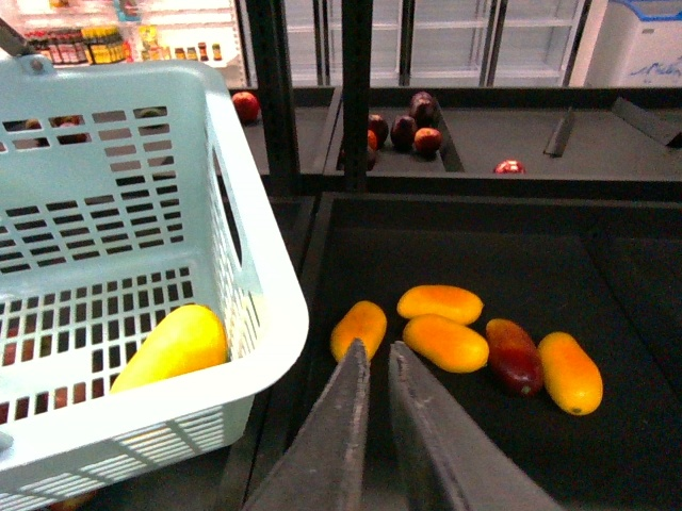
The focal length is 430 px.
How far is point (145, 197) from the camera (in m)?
0.379
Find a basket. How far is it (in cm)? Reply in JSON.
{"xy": [119, 234], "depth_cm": 40.6}
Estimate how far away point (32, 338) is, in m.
0.374
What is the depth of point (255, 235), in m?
0.220
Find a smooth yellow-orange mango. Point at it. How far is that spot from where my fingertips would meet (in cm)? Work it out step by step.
Where the fingertips would meet: at (374, 355), depth ≈ 10.0 cm
Smooth yellow-orange mango: at (573, 383), depth ≈ 51.1 cm
Forward = object depth - fingertip depth = 51.1 - 10.0 = 41.1 cm
Right of the fingertips ≈ 27.5 cm
Down from the fingertips ≈ 12.8 cm
Total distance = √(forward² + right² + down²) = √(41.1² + 27.5² + 12.8²) = 51.1 cm
